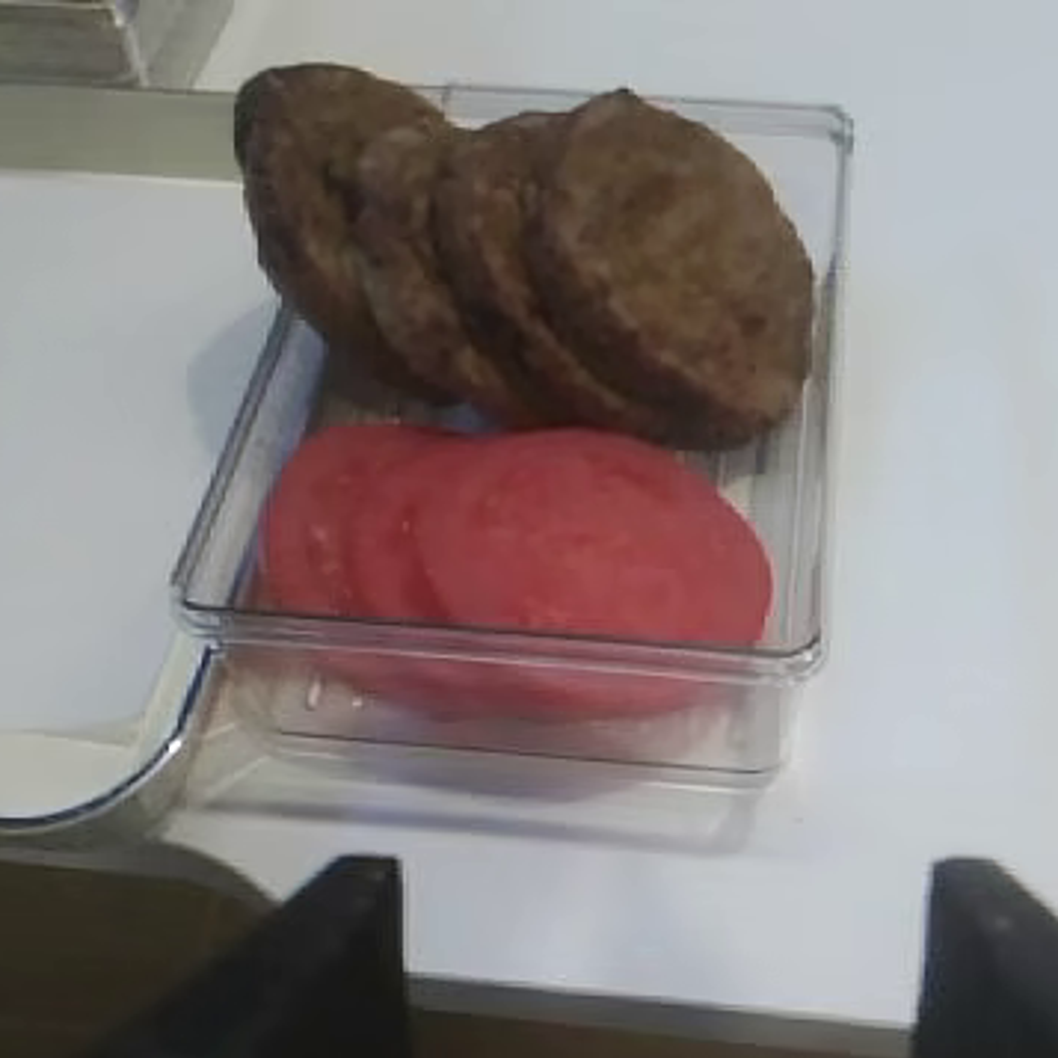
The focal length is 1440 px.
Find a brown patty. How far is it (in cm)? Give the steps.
Position in the image: (671, 268)
Opposite edges: (540, 182), (808, 346)
Span in the image = √((808 − 540)² + (346 − 182)²) = 314 px
True span ≈ 7.9 cm
Distance from the camera = focal length × true span ÷ span in the image = 1440 × 7.9 ÷ 314 = 36.2 cm
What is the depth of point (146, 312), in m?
0.410
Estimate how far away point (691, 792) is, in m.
0.314
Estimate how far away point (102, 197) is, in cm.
44.1
